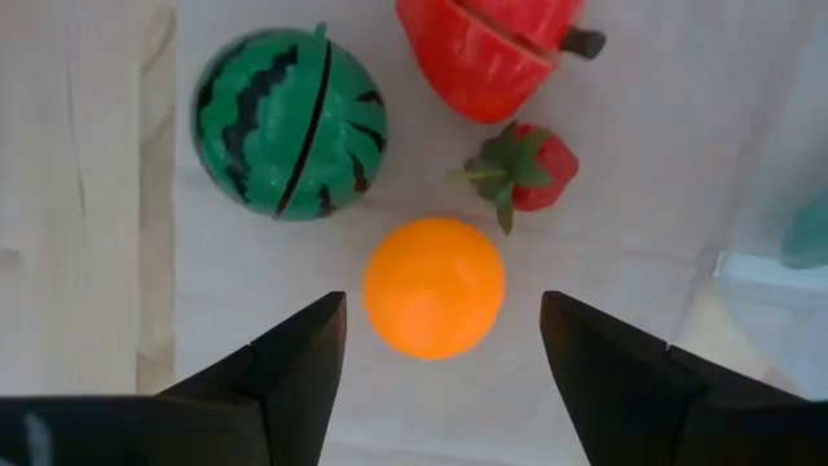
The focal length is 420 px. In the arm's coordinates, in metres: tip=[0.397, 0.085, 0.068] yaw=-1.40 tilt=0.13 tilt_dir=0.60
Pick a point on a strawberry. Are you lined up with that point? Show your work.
Strawberry: at (522, 170)
Where the gripper would land: (447, 265)
Error right in the picture ≈ 0.025 m
Error up in the picture ≈ 0.031 m
Picture right, in the arm's axes = (cos(yaw), sin(yaw)) = (cos(-1.40), sin(-1.40)) = (0.170, -0.985)
Picture up, in the arm's axes = (-sin(yaw), cos(yaw)) = (0.985, 0.170)
Move = error right × picture right + error up × picture up = 0.025 × (0.170, -0.985) + 0.031 × (0.985, 0.170) = (0.035, -0.019) m
New position = tip + move = (0.397, 0.085) + (0.035, -0.019) = (0.432, 0.066) m
Distance to move = √(0.035² + (-0.019)²) = 0.040 m
Lined up (within 0.02 m)? 0.040 ≥ 0.02, so no
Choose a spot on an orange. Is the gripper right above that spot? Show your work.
Orange: at (435, 276)
Where the gripper would land: (447, 265)
Error right in the picture ≈ -0.004 m
Error up in the picture ≈ -0.003 m
Picture right, in the arm's axes = (cos(yaw), sin(yaw)) = (cos(-1.40), sin(-1.40)) = (0.170, -0.985)
Picture up, in the arm's axes = (-sin(yaw), cos(yaw)) = (0.985, 0.170)
Move = error right × picture right + error up × picture up = -0.004 × (0.170, -0.985) + (-0.003) × (0.985, 0.170) = (-0.004, 0.003) m
New position = tip + move = (0.397, 0.085) + (-0.004, 0.003) = (0.393, 0.088) m
Distance to move = √((-0.004)² + 0.003²) = 0.005 m
Lined up (within 0.02 m)? 0.005 < 0.02, so yes
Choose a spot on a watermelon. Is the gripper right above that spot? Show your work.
Watermelon: at (289, 109)
Where the gripper would land: (447, 265)
Error right in the picture ≈ -0.044 m
Error up in the picture ≈ 0.049 m
Picture right, in the arm's axes = (cos(yaw), sin(yaw)) = (cos(-1.40), sin(-1.40)) = (0.170, -0.985)
Picture up, in the arm's axes = (-sin(yaw), cos(yaw)) = (0.985, 0.170)
Move = error right × picture right + error up × picture up = -0.044 × (0.170, -0.985) + 0.049 × (0.985, 0.170) = (0.041, 0.052) m
New position = tip + move = (0.397, 0.085) + (0.041, 0.052) = (0.438, 0.137) m
Distance to move = √(0.041² + 0.052²) = 0.066 m
Lined up (within 0.02 m)? 0.066 ≥ 0.02, so no
